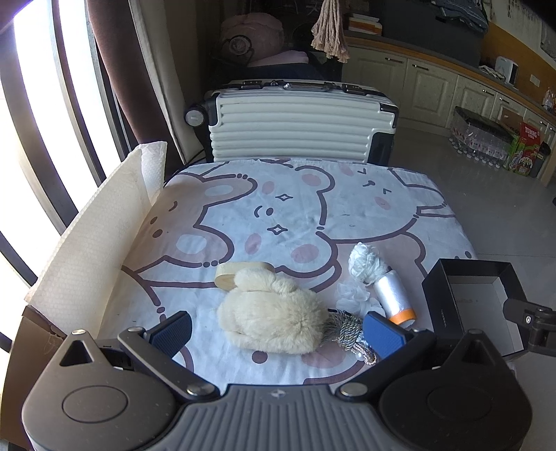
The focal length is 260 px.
larger camera distance the open black box or the cream fluffy slipper	the open black box
camera range to the bear-print cloth	20.0 inches
3D distance between the white ribbed suitcase near (299, 121) and the bear-print cloth near (295, 215)	9.9 inches
the white yarn ball camera distance	14.7 inches
the white yarn ball physical width	2.1 inches
